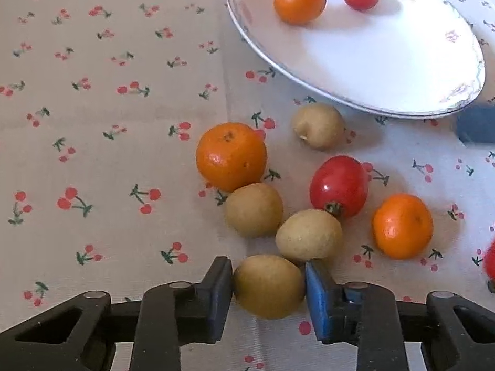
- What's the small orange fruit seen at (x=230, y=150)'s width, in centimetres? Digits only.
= 3.3
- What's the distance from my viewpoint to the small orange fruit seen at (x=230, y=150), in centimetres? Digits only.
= 17.9
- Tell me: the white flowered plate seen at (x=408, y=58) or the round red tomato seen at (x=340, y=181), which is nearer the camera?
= round red tomato
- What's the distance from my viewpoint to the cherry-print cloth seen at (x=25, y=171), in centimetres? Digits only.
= 17.8
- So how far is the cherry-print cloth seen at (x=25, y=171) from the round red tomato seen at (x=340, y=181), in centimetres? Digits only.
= 16.3
